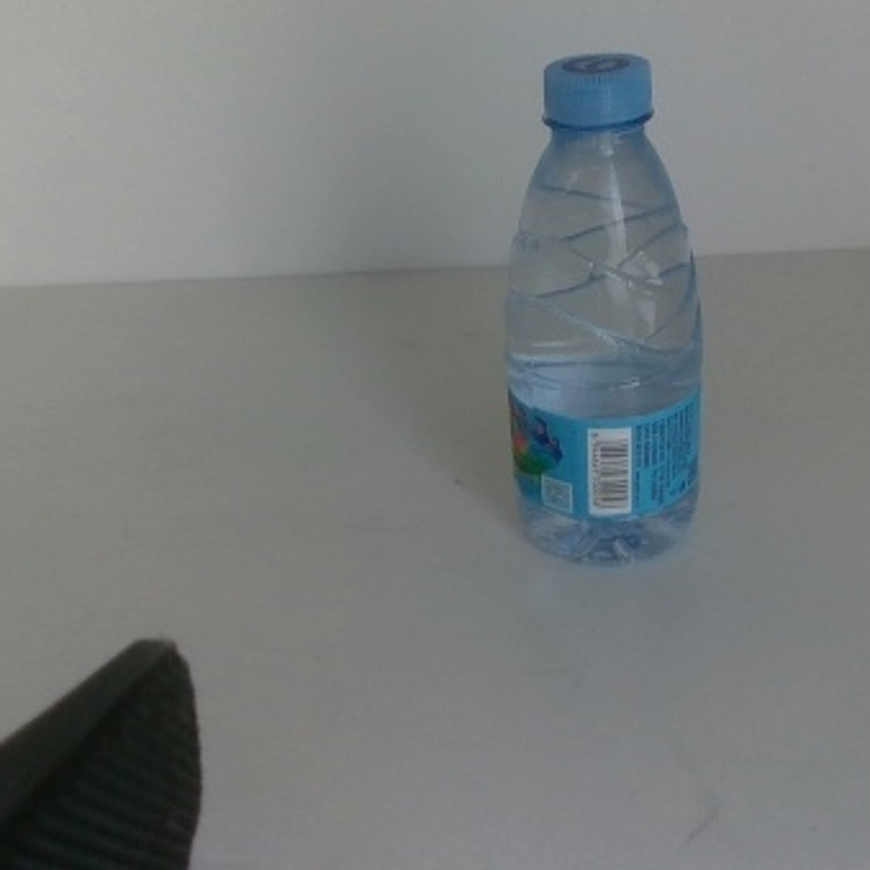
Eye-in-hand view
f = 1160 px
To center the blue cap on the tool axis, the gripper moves 0.02 meters right and 0.04 meters up.
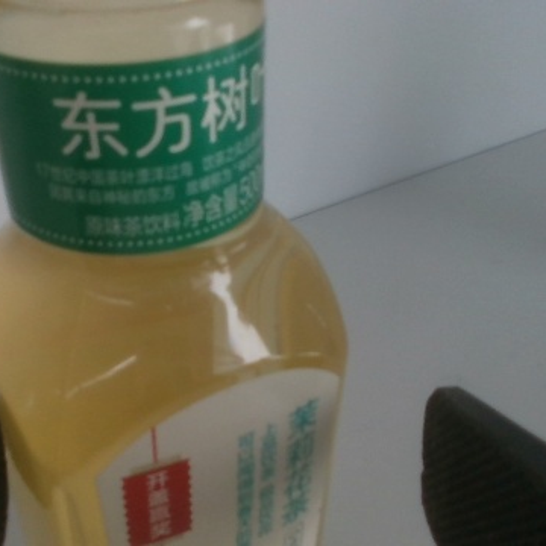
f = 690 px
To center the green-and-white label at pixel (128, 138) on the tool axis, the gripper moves 0.04 meters left and 0.02 meters up.
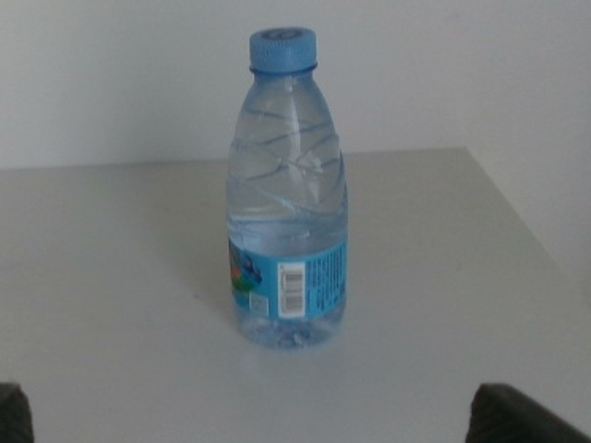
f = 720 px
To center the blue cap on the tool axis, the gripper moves 0.02 meters right and 0.04 meters up.
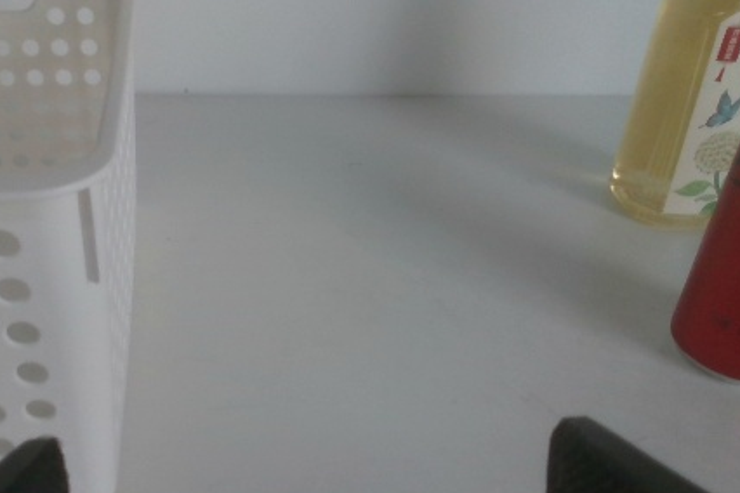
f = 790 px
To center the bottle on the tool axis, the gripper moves 0.21 meters right and 0.06 meters up.
